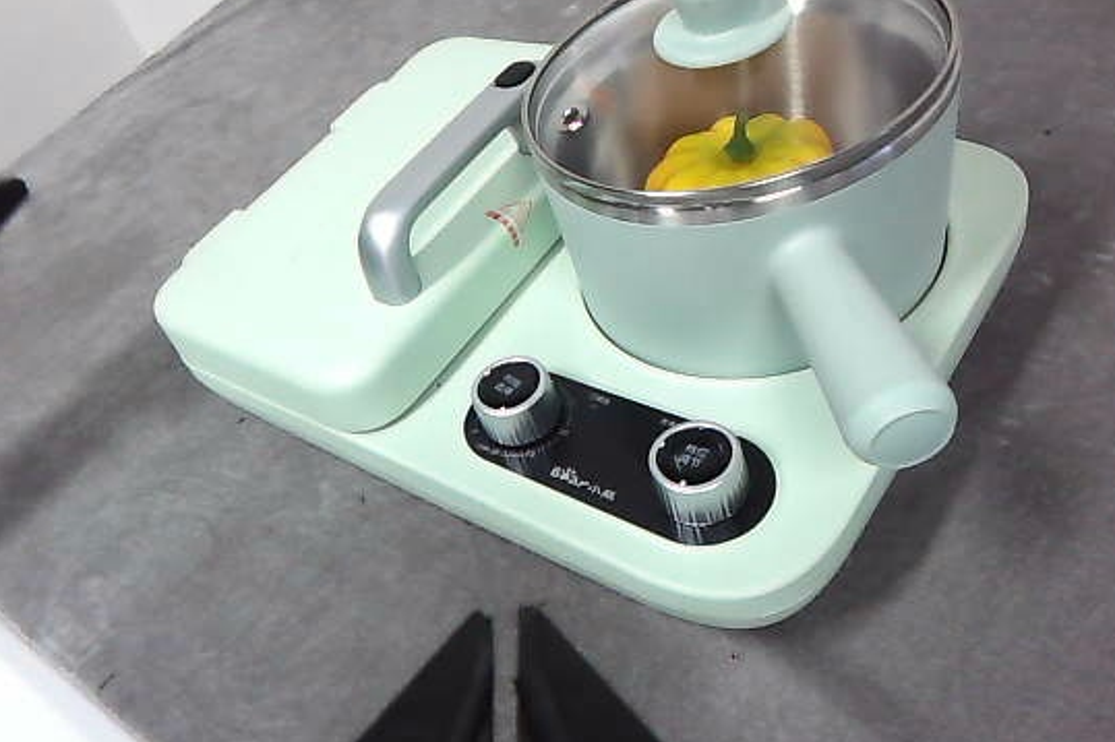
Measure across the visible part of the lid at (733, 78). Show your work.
Real size ≈ 15.4 cm
Edge pixels: (533, 151), (944, 2)
Size in pixels = √((944 − 533)² + (151 − 2)²) = 437 px
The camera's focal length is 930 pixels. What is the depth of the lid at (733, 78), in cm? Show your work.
Depth = focal length × real size ÷ size in pixels = 930 × 15.4 ÷ 437 = 32.8 cm
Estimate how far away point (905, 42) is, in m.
0.34
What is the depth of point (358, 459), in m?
0.42
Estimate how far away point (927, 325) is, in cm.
35.7
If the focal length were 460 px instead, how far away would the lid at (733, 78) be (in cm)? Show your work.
Depth = focal length × real size ÷ size in pixels = 460 × 15.4 ÷ 437 = 16.2 cm
